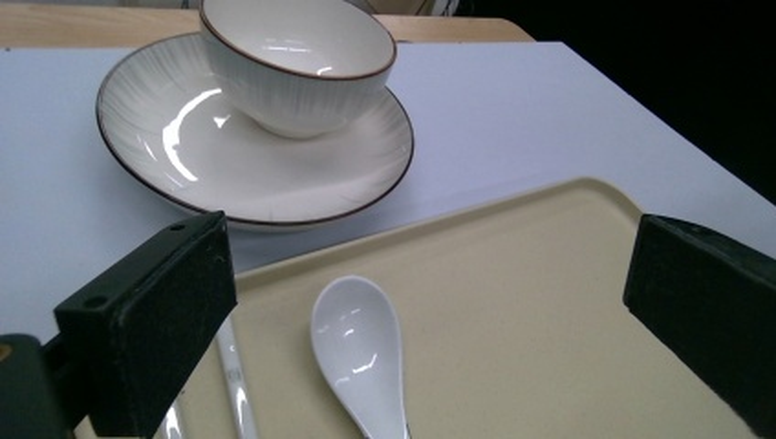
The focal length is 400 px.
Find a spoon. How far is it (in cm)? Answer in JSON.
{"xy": [354, 326], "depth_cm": 18.8}
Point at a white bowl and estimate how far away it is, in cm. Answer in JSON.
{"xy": [301, 52], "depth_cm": 27.9}
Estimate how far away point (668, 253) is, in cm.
7.9
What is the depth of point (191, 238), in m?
0.075
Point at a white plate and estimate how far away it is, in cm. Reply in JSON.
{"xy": [284, 183], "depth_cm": 24.1}
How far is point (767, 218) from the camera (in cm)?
39.9
